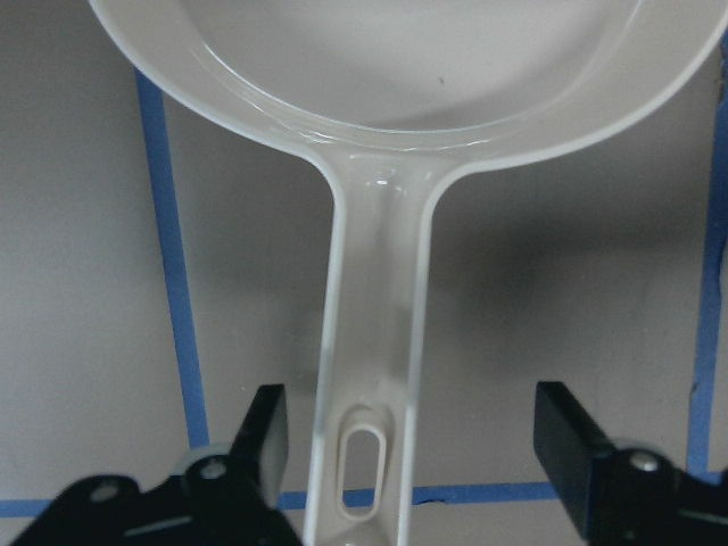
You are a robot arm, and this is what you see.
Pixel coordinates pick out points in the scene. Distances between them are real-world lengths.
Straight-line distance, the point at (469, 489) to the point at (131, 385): 0.169 m.
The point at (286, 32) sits 0.209 m from the camera.
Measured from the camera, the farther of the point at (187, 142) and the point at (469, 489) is the point at (469, 489).
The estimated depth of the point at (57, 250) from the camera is 0.236 m.
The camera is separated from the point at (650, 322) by 0.239 m.
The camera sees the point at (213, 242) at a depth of 0.235 m.
